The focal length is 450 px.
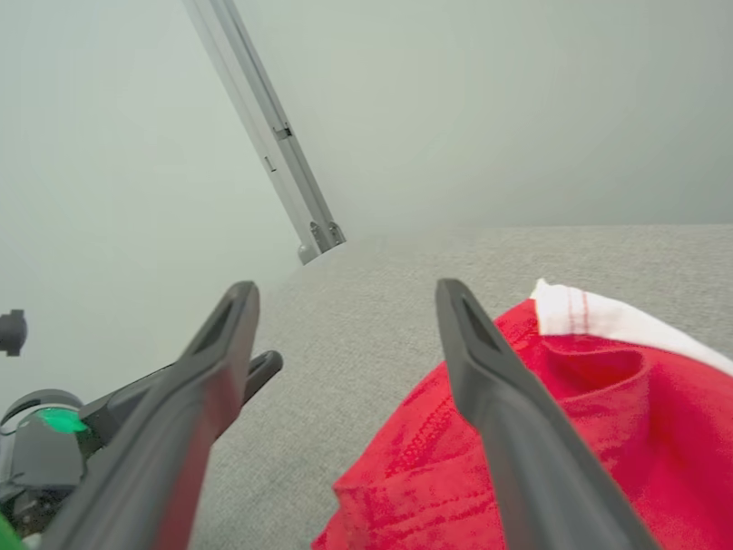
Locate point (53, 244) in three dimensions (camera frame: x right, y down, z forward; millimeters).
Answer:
(-514, -49, 690)

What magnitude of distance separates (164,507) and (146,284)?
0.835 metres

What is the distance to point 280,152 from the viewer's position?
1046 millimetres

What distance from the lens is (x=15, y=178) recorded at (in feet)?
2.105

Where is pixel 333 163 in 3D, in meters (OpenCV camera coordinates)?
(-0.077, -0.257, 1.024)

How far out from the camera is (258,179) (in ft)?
3.126

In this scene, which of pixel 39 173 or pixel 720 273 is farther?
pixel 39 173

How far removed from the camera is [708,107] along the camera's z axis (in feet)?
1.731

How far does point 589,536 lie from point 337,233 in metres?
1.122

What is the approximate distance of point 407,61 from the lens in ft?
2.435

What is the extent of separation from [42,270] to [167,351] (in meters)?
0.264

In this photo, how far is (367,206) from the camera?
3.361ft

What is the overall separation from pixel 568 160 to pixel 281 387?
54.4 centimetres

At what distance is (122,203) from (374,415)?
26.81 inches

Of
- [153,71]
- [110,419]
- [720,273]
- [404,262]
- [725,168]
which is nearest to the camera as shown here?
[110,419]

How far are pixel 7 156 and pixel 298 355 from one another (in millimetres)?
608

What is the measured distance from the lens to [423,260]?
45.3 centimetres

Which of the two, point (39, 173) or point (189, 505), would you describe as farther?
point (39, 173)

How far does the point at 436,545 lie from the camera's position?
0.490 ft

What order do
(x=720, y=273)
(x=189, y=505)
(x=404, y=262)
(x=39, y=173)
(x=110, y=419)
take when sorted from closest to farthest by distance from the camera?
(x=189, y=505)
(x=110, y=419)
(x=720, y=273)
(x=404, y=262)
(x=39, y=173)

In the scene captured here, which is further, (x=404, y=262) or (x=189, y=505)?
(x=404, y=262)

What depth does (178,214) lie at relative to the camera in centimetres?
83.4

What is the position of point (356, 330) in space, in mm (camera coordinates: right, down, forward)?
(-9, 47, 381)
